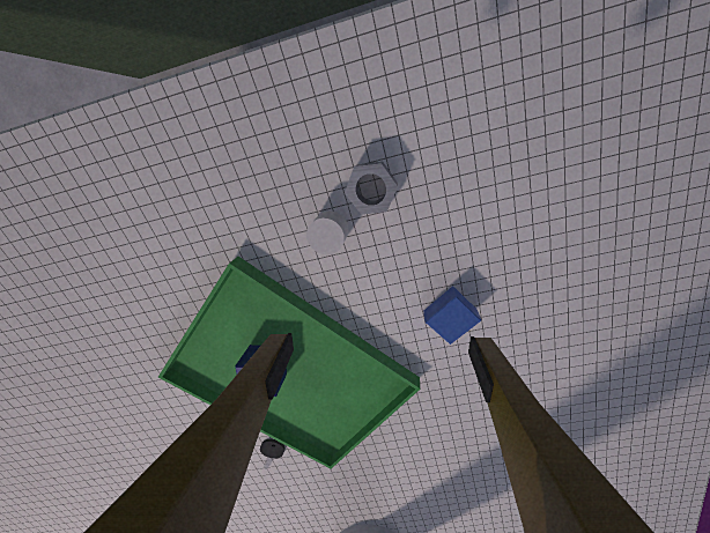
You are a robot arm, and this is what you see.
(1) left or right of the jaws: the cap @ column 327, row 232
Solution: Left.
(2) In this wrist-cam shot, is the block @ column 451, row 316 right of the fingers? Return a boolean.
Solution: True
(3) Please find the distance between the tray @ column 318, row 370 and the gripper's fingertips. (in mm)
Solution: 195 millimetres.
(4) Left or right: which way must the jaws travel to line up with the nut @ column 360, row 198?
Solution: Left.
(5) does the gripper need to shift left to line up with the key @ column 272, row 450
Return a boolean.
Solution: True
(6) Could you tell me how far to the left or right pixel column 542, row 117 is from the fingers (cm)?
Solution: Right 10.6 centimetres.
